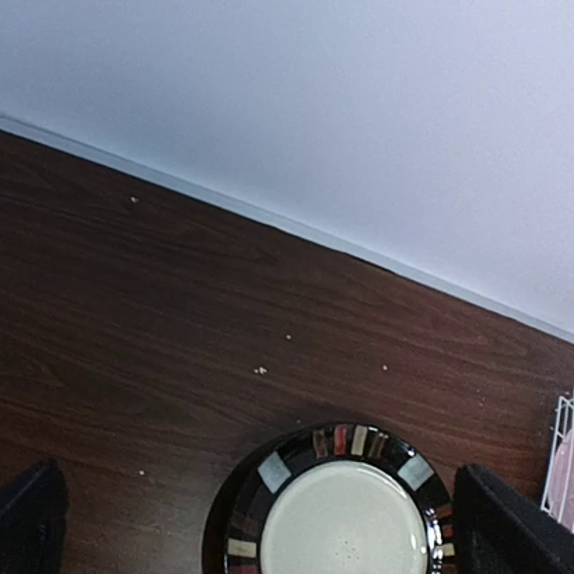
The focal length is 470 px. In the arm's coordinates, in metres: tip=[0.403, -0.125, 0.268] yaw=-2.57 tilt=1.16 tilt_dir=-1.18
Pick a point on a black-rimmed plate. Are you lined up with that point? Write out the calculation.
Black-rimmed plate: at (343, 497)
Where the gripper would land if it went straight down: (121, 549)
Gap right in the picture ≈ 0.173 m
Gap up in the picture ≈ 0.051 m
Picture right, in the arm's axes = (cos(yaw), sin(yaw)) = (cos(-2.57), sin(-2.57)) = (-0.841, -0.541)
Picture up, in the arm's axes = (-sin(yaw), cos(yaw)) = (0.541, -0.841)
Move = gap right × picture right + gap up × picture up = 0.173 × (-0.841, -0.541) + 0.051 × (0.541, -0.841) = (-0.118, -0.136) m
Target = tip + move = (0.403, -0.125) + (-0.118, -0.136) = (0.285, -0.261) m
Distance to move = √((-0.118)² + (-0.136)²) = 0.180 m
Lined up (within 0.02 m)? 0.180 ≥ 0.02, so no
